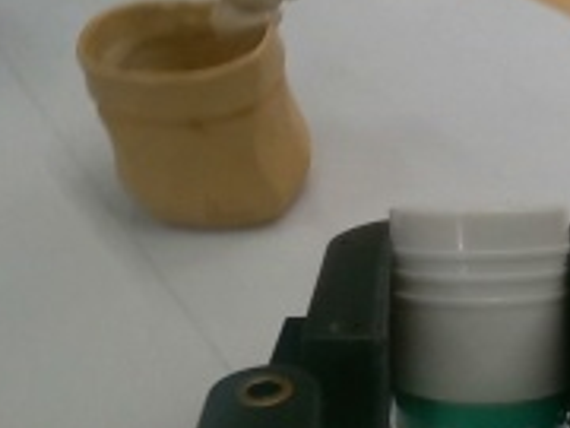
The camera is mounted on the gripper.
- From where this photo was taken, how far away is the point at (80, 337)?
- About 279 millimetres
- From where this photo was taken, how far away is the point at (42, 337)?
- About 281 millimetres
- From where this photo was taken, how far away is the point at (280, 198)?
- About 302 millimetres
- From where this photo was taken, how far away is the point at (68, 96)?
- About 406 millimetres
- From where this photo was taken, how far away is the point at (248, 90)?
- About 269 millimetres
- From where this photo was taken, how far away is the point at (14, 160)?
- About 368 millimetres
